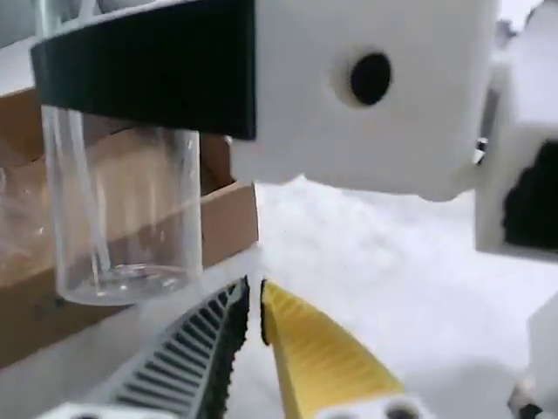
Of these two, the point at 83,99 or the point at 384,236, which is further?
the point at 384,236

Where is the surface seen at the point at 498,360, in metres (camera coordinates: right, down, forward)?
(0.107, 0.073, 0.193)

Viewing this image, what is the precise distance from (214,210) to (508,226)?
165 millimetres

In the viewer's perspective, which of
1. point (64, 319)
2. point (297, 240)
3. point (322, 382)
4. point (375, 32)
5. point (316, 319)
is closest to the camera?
point (375, 32)

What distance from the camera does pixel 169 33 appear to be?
0.07 meters

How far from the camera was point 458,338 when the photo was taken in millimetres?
201

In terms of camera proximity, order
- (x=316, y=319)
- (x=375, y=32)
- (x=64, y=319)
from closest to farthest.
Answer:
(x=375, y=32), (x=316, y=319), (x=64, y=319)

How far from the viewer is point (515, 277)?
0.734ft

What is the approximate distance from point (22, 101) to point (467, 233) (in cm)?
30.0

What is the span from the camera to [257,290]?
22.1 centimetres

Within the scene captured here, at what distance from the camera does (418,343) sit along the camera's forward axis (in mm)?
199

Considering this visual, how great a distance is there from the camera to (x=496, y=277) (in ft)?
0.73

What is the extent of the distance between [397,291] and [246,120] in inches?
6.93

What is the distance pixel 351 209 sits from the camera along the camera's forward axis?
10.22 inches

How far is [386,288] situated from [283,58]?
18.0cm

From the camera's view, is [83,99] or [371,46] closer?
[371,46]

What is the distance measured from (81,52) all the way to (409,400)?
0.09 metres

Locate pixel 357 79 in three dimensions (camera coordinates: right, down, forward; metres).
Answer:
(0.013, -0.021, 0.064)

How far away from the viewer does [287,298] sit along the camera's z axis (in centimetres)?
11.9

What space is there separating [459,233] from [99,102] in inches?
8.82

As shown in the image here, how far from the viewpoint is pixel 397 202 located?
0.865 feet

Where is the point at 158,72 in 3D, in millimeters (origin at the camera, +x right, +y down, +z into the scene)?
(-23, -26, 74)

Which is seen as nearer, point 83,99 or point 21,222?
point 83,99
